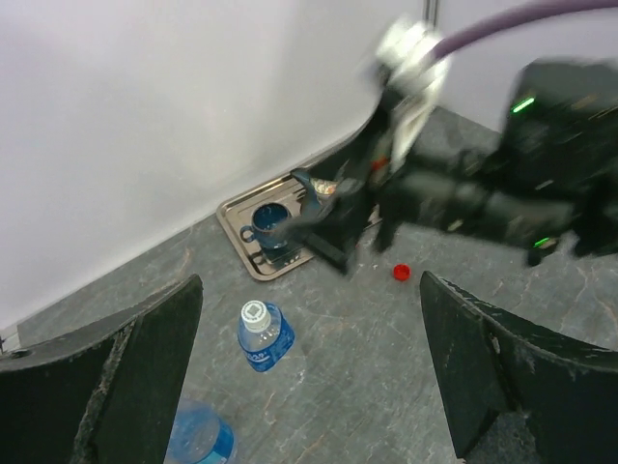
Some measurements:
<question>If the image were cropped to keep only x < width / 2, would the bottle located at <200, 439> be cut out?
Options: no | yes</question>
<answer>no</answer>
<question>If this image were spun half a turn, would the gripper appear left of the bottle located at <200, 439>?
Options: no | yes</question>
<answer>yes</answer>
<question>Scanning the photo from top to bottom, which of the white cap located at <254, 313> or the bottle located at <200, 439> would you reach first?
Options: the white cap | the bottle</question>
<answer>the white cap</answer>
